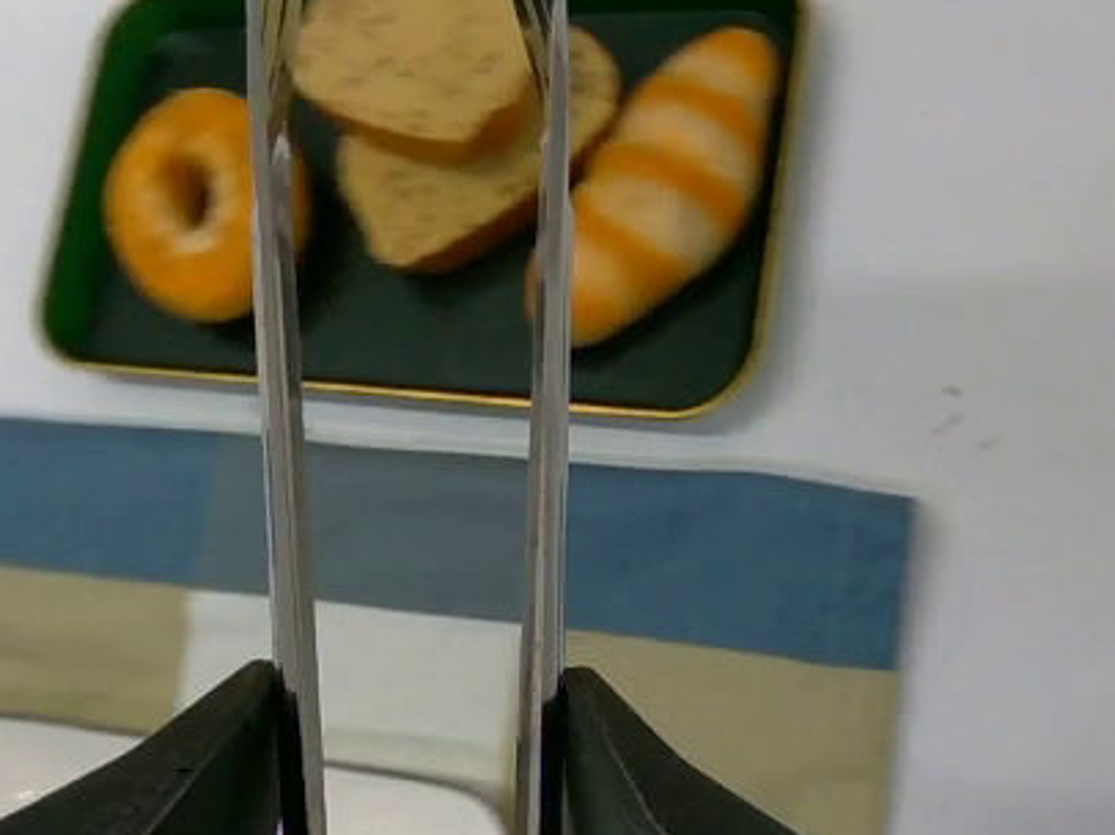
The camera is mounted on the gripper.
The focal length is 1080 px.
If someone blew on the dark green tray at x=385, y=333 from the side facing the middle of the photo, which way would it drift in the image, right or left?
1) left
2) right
1
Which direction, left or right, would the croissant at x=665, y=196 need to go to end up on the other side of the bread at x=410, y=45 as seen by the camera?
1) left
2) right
1
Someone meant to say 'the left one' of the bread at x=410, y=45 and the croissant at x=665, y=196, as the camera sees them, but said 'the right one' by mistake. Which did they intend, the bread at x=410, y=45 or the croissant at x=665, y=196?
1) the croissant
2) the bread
2
